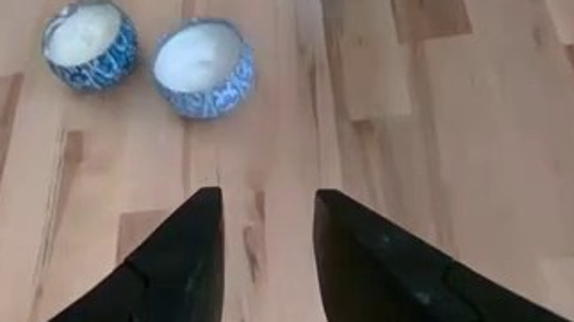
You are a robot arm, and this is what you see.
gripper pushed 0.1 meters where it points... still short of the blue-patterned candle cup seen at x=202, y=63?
Yes

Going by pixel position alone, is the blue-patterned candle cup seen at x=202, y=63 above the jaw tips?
Yes

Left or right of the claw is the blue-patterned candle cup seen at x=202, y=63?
Left

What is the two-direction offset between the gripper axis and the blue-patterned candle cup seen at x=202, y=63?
0.024 meters left, 0.041 meters down

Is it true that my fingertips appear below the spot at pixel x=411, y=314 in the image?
No

